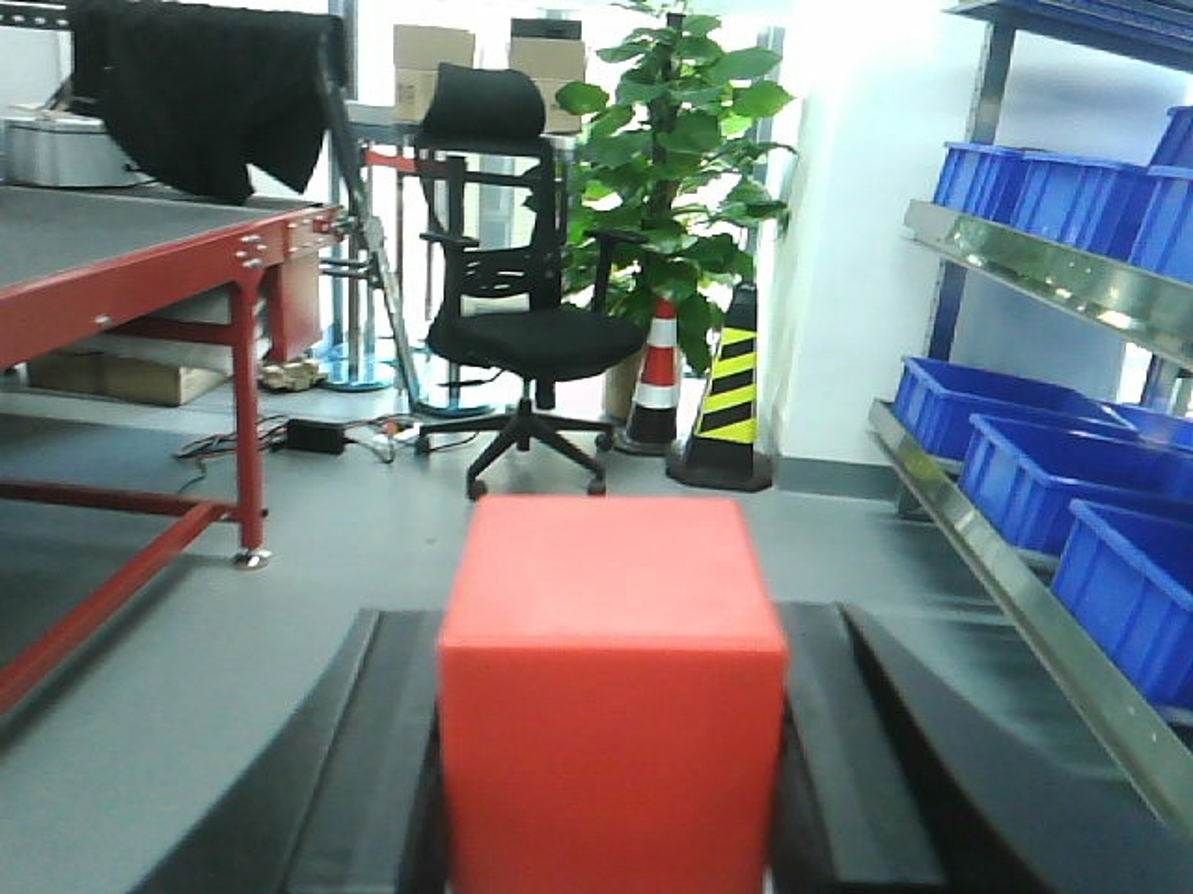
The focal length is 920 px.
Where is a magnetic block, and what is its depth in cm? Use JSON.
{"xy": [616, 647], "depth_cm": 7.8}
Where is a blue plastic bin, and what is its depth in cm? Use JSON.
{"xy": [1124, 576], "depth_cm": 132.4}
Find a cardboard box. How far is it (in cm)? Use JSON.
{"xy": [420, 45], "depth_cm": 308.1}
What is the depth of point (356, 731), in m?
0.088
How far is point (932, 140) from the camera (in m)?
2.470
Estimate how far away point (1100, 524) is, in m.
1.403
